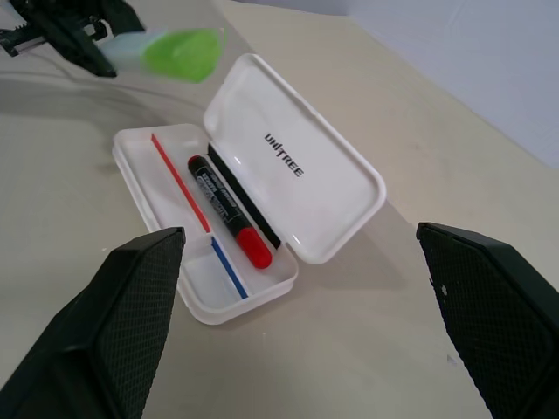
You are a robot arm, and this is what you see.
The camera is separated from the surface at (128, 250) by 7.4 cm.
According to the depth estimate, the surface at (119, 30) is 27.1 cm from the camera.
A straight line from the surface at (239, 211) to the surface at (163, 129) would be 11.8 cm long.
